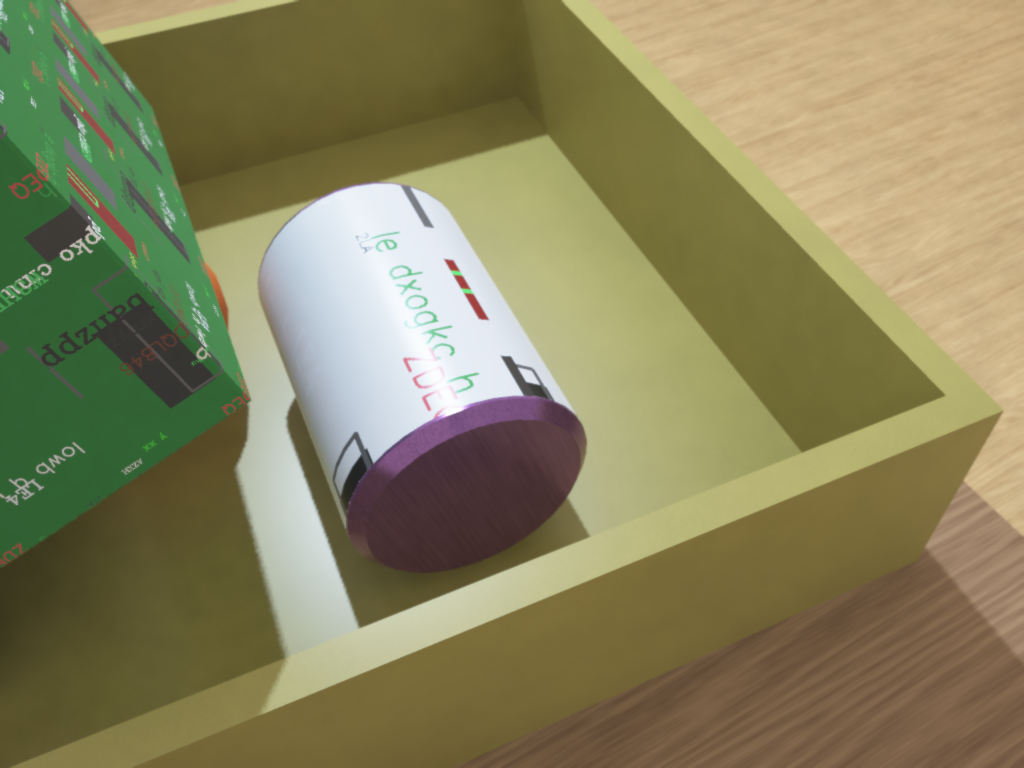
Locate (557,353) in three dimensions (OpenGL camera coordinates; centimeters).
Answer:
(1.7, 1.1, -36.0)

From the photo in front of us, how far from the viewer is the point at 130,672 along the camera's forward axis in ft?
0.920

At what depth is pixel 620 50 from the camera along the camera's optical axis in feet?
1.193

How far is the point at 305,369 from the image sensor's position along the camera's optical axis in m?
0.283

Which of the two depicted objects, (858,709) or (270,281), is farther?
(270,281)

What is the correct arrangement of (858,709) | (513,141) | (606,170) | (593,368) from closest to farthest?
(858,709) → (593,368) → (606,170) → (513,141)

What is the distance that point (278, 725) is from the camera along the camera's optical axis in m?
0.204

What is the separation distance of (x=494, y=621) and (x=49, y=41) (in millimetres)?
185

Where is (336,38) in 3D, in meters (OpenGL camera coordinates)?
(-0.076, 0.149, -0.413)

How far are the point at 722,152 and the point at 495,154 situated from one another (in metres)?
0.148

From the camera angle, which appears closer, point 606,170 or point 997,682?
point 997,682

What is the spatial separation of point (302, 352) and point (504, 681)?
0.114 metres

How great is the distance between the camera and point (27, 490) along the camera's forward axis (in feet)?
0.628

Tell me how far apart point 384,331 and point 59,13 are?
0.143m

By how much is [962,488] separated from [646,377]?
4.42 inches

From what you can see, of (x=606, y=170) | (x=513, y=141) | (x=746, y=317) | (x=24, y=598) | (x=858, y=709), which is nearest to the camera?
(x=858, y=709)

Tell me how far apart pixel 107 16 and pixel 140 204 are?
2.105m

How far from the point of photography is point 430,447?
24.7 centimetres

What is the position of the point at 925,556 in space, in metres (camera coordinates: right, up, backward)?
(0.131, -0.055, -0.303)

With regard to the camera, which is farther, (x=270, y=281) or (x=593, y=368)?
(x=593, y=368)

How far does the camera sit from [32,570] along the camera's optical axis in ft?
0.996

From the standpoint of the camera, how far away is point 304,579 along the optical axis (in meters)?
0.299

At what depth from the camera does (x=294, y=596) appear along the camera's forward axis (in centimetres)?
29.6
